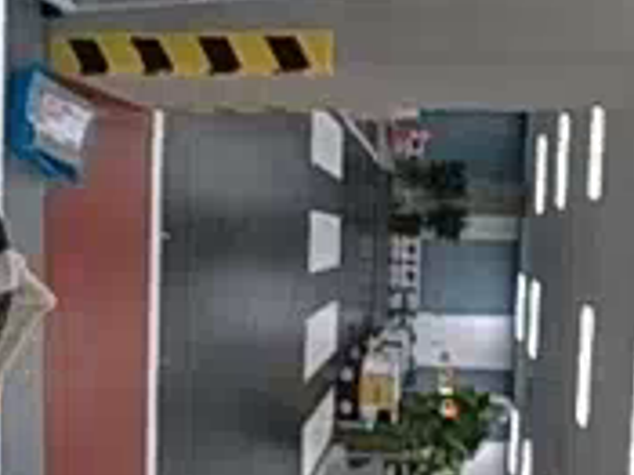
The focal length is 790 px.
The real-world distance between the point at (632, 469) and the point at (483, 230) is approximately 8.8 meters.
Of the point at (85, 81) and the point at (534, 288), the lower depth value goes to the point at (85, 81).
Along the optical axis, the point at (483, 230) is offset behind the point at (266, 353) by 9.6 meters.
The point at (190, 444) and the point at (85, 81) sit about 1.9 meters from each other.
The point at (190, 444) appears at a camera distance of 3.7 meters.
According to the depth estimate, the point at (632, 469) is 6.3 meters from the camera.
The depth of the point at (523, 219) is 14.4 meters.
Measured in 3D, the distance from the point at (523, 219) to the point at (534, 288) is 2.1 meters.
